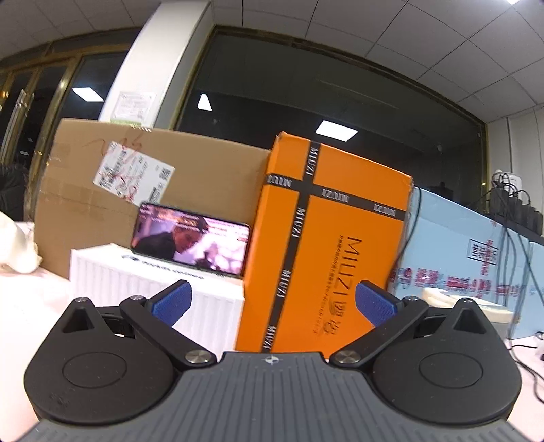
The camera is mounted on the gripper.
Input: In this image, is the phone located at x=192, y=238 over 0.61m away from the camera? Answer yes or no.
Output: No.
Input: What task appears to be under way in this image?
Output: A gripper appears to be approaching a group of boxes, possibly to grasp one of them.
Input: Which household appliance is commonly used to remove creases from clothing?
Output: An iron
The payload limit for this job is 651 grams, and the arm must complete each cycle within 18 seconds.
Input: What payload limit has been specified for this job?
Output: 651 grams
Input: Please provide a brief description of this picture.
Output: A dark gripper with blue-tipped fingers faces several boxes of different colours on a pale surface, with tall dark windows and a tiled ceiling in the background.
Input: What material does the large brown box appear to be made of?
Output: The large brown box appears to be made of cardboard.
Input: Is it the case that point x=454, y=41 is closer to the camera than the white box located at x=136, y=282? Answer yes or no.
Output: No.
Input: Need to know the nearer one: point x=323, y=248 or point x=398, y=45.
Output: Looks like point x=323, y=248.
